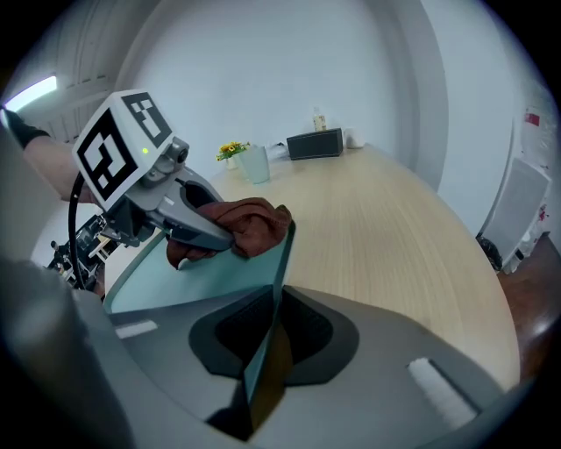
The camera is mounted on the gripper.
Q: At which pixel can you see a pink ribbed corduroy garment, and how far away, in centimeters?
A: I don't see a pink ribbed corduroy garment.
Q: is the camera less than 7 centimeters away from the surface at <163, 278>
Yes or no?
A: No
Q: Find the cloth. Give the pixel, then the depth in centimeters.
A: <250, 221>, 16.0 centimeters
